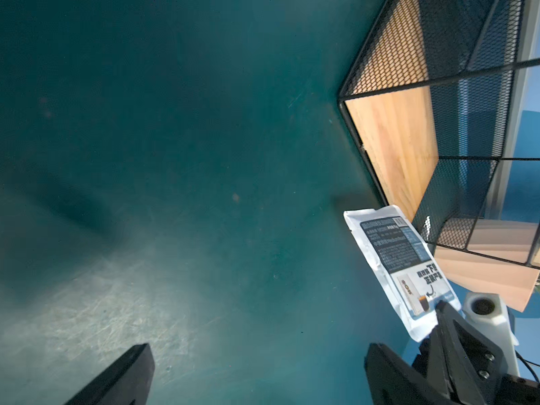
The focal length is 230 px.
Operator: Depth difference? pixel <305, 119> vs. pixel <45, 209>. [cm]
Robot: 10.1
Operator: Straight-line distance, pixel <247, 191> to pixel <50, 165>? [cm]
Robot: 11.1
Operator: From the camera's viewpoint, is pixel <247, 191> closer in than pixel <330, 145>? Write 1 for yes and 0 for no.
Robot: 1
